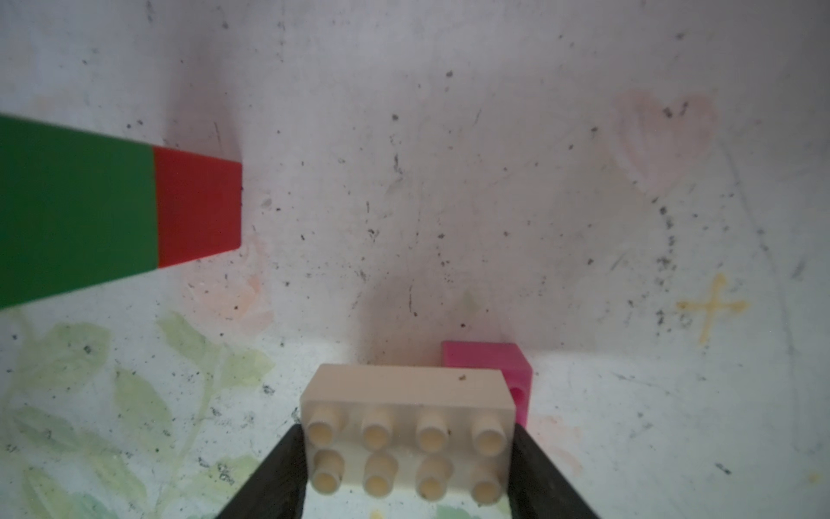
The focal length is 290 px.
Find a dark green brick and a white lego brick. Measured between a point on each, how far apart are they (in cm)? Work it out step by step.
Dark green brick: at (79, 233), depth: about 6.1 cm
White lego brick: at (399, 426), depth: about 8.5 cm
Offset across the image: about 8.3 cm
Depth offset = 8.5 - 6.1 = 2.4 cm
Total distance = sqrt(offset across the image^2 + depth offset^2) = sqrt(8.3^2 + 2.4^2) = 8.6 cm
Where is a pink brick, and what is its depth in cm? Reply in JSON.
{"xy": [497, 355], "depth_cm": 11.4}
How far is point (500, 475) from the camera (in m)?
0.085
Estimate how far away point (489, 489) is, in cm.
8.4
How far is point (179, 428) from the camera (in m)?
0.142
